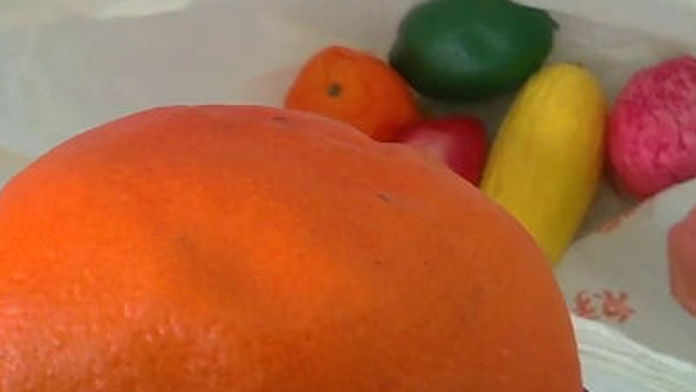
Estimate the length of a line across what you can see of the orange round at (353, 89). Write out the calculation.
Real size ≈ 6.9 cm
Opposite edges: (299, 70), (418, 112)
Size in the image = sqrt((418 - 299)^2 + (112 - 70)^2) = 126 px
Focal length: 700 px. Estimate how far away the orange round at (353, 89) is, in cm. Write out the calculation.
Depth = focal length * real size / size in the image = 700 * 6.9 / 126 = 38.3 cm
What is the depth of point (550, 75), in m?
0.363
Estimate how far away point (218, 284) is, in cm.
6.3
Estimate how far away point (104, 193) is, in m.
0.072
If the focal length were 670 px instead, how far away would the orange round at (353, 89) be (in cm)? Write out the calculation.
Depth = focal length * real size / size in the image = 670 * 6.9 / 126 = 36.7 cm
